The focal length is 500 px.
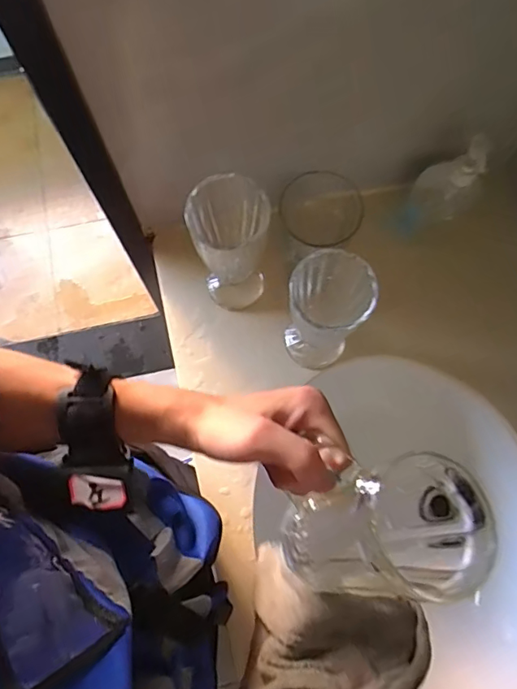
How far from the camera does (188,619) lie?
0.389 m

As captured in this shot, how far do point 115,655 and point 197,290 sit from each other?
0.458m

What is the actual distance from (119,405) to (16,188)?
1476mm

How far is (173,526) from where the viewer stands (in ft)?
1.462

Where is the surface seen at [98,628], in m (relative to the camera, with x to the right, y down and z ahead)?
(-0.081, 0.144, 0.253)

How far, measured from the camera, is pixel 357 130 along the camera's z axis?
550 millimetres

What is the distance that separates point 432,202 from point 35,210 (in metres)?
1.308

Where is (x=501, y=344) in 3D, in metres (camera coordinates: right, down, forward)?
(0.307, -0.001, 0.632)

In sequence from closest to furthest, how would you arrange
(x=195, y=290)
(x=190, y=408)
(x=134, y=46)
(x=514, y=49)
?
(x=190, y=408) < (x=134, y=46) < (x=514, y=49) < (x=195, y=290)

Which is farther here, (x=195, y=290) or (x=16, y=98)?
(x=16, y=98)

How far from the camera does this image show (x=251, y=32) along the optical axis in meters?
0.408

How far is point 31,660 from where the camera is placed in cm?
21.0

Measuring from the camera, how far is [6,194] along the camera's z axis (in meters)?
1.530

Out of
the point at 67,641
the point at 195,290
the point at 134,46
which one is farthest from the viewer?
the point at 195,290

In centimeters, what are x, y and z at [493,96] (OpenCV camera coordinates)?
(24.3, -25.7, 51.7)

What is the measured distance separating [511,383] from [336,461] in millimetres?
421

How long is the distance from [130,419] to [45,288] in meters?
1.271

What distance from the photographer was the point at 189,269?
0.655 metres

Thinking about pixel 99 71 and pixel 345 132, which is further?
pixel 345 132

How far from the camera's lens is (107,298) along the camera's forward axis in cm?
144.9

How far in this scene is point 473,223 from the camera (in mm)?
630

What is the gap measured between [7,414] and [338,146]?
444 mm

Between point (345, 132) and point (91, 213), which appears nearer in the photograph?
point (345, 132)
